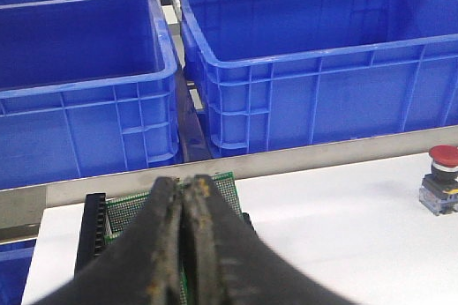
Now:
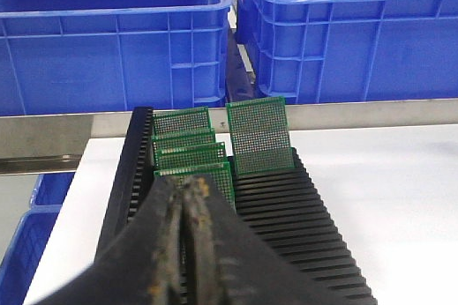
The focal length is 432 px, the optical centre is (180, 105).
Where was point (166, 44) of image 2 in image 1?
[114, 113]
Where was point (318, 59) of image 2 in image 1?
[264, 112]
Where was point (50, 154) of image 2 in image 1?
[5, 227]
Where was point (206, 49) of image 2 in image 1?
[156, 113]
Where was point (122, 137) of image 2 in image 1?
[79, 204]
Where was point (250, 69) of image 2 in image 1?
[201, 110]
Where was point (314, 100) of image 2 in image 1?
[264, 148]
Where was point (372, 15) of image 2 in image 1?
[311, 68]
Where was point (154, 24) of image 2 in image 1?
[100, 95]
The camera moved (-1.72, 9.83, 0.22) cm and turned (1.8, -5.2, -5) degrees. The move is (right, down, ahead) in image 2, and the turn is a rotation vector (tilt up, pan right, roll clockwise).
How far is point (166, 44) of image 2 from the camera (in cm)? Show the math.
Same point in image 1: (114, 113)
Lens distortion: small
Without the rotation = (114, 113) rotated by (-1.8, 5.2, 5) degrees = (153, 122)
Parallax in y = 122 - 44 = 78 px
Pixels from centre = 122 - 105 = 17 px
Depth = (focal length * move down - pixels from centre * move ahead) / parallax = (432 * 9.83 - 17 * 0.22) / 78 = (4246.56 - 3.74) / 78 = 4242.82 / 78 = 54.4 cm
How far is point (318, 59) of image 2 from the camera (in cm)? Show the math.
Same point in image 1: (264, 112)
Lens distortion: small
Without the rotation = (264, 112) rotated by (-1.8, 5.2, 5) degrees = (304, 135)
Parallax in y = 135 - 59 = 76 px
Pixels from centre = 135 - 105 = 30 px
Depth = (focal length * move down - pixels from centre * move ahead) / parallax = (432 * 9.83 - 30 * 0.22) / 76 = (4246.56 - 6.6) / 76 = 4239.96 / 76 = 55.8 cm
